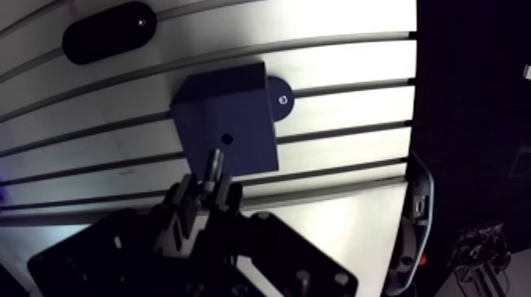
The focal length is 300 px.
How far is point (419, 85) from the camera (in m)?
1.274
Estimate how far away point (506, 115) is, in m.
1.386
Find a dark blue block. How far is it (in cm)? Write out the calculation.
Position in the image: (220, 108)
Edges: (177, 130), (271, 116)
Size in the image = √((271 − 177)² + (130 − 116)²) = 95 px
Physical size ≈ 7.4 cm
Distance = focal length × physical size / size in the image = 300 × 7.4 / 95 = 23.4 cm
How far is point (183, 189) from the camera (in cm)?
15.5
